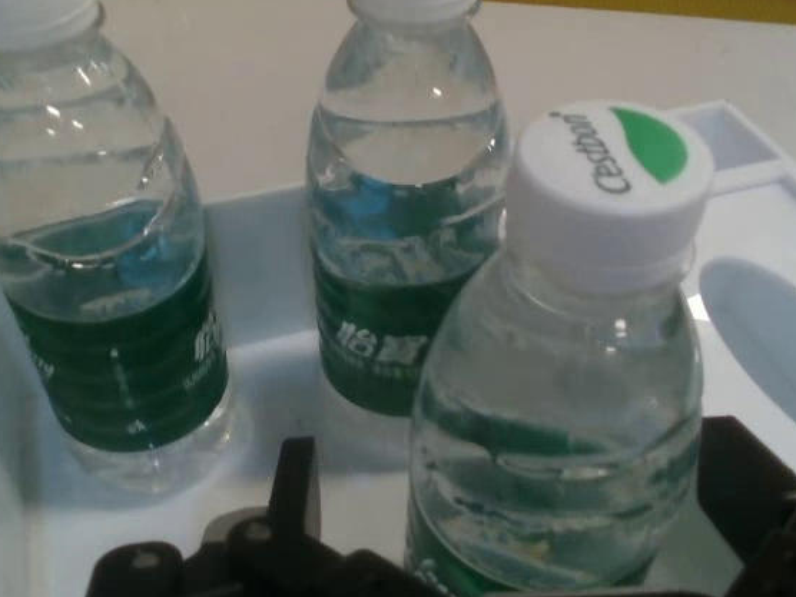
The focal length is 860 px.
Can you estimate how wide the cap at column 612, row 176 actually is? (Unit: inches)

1.2 inches

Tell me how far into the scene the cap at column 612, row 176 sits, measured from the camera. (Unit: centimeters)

13.6 centimeters

